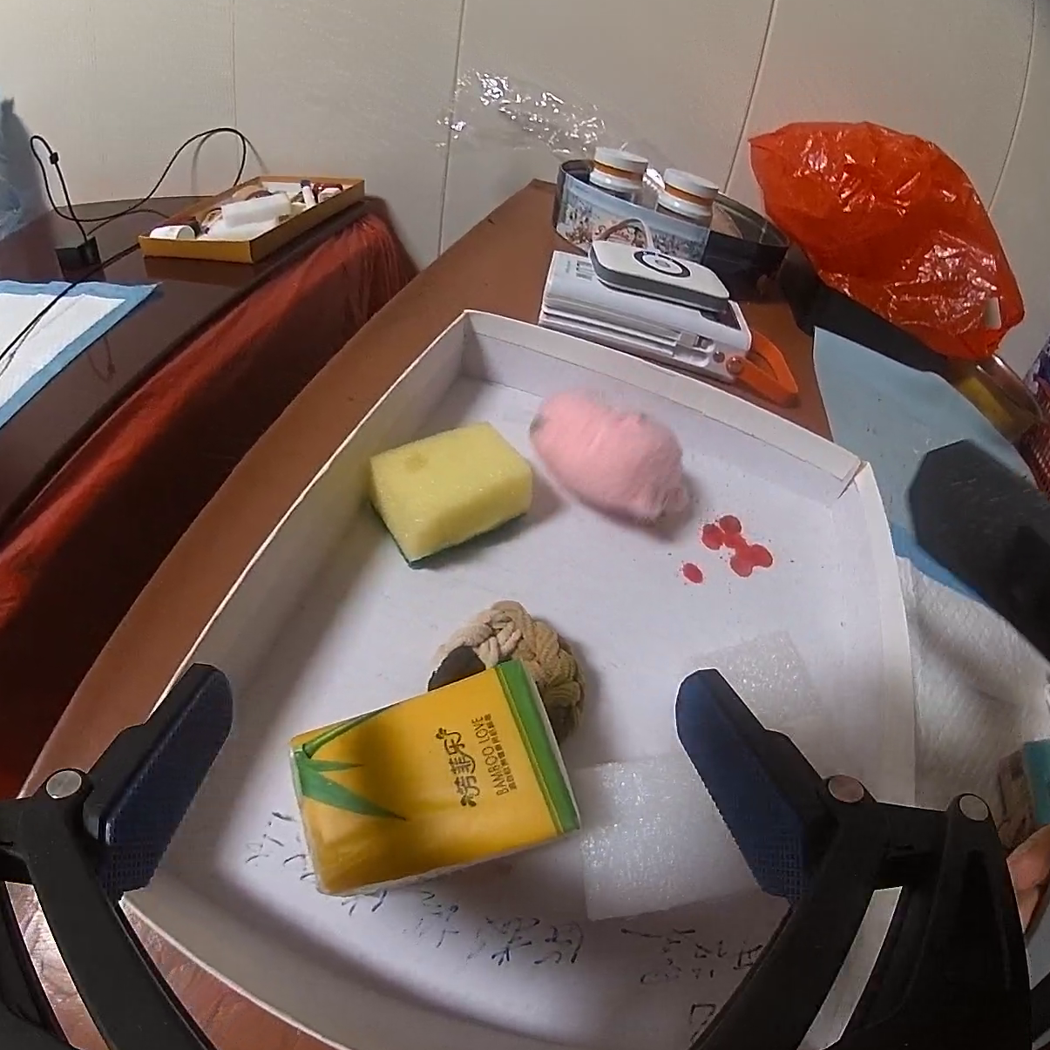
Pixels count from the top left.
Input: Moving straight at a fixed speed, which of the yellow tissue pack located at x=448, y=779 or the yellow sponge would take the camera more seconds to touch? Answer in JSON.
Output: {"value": "the yellow sponge"}
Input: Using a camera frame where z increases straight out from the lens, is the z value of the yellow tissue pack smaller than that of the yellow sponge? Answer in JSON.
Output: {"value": "yes"}
